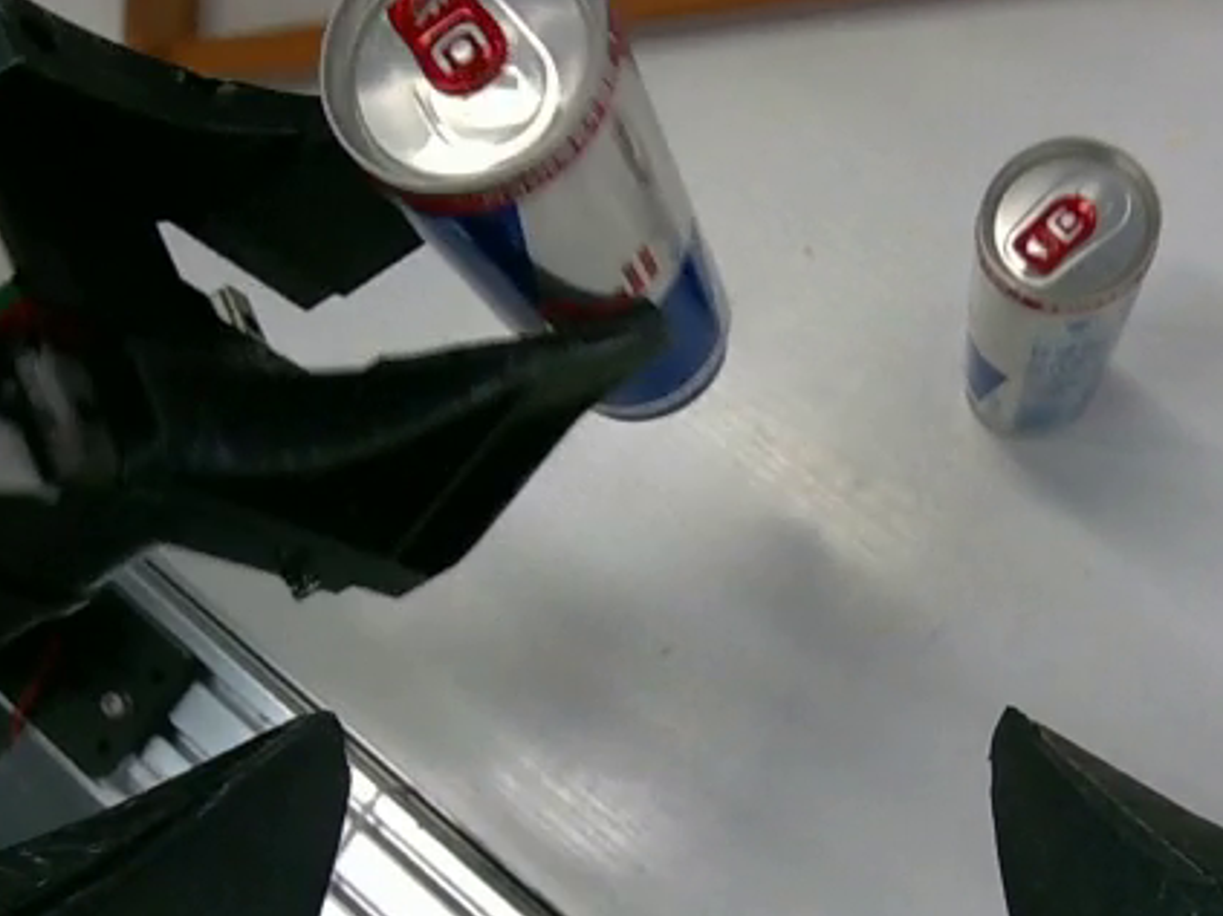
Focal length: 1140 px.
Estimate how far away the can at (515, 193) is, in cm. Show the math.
Physical span: about 4.8 cm
Edge pixels: (446, 256), (640, 83)
Span in pixels = sqrt((640 - 446)^2 + (256 - 83)^2) = 260 px
Distance from the camera = focal length * physical span / span in pixels = 1140 * 4.8 / 260 = 21.0 cm
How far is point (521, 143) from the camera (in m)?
0.191
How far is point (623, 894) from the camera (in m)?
0.458
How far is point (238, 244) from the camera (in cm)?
24.9
